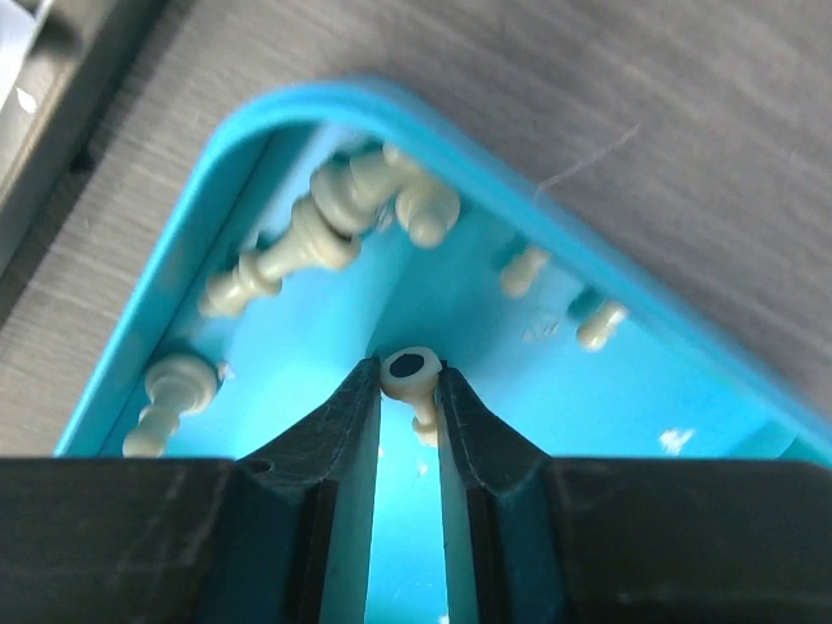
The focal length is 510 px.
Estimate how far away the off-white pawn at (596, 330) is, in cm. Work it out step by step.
Physical size ≈ 1.4 cm
Edge pixels: (582, 345), (621, 306)
Apparent size = √((621 - 582)² + (345 - 306)²) = 55 px
Depth = focal length × physical size / apparent size = 510 × 1.4 / 55 = 13.0 cm
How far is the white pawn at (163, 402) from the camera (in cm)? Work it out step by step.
Physical size ≈ 3.1 cm
Edge pixels: (122, 447), (203, 360)
Apparent size = √((203 - 122)² + (447 - 360)²) = 119 px
Depth = focal length × physical size / apparent size = 510 × 3.1 / 119 = 13.3 cm
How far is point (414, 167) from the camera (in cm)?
11.3
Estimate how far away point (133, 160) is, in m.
0.126
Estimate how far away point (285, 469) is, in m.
0.072
